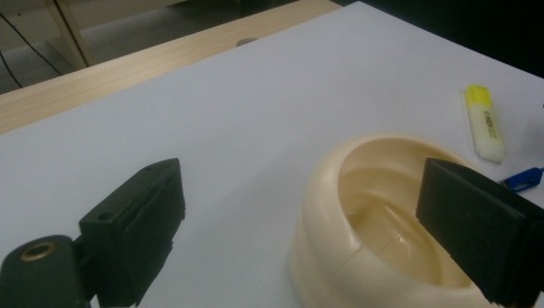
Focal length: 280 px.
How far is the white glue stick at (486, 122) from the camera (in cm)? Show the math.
Physical size ~ 2.8 cm
Edges: (470, 128), (496, 120)
Apparent size = sqrt((496 - 470)**2 + (128 - 120)**2) = 27 px
Depth = focal length * physical size / apparent size = 280 * 2.8 / 27 = 29.0 cm
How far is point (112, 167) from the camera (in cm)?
24.7
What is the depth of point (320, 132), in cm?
29.1
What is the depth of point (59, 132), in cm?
26.8
